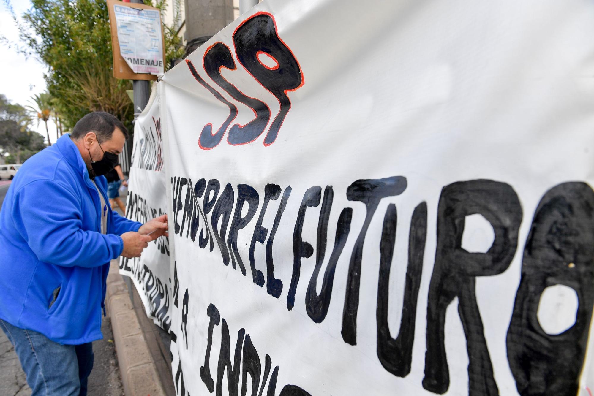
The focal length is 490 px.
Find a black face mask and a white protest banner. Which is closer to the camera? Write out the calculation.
Black face mask: pixel (102, 163), depth ≈ 201.1 cm
White protest banner: pixel (148, 209), depth ≈ 255.5 cm
Depths: 201.1 < 255.5
Closer: black face mask
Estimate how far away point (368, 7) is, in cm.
110.2
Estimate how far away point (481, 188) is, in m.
0.96
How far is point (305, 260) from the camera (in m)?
1.24
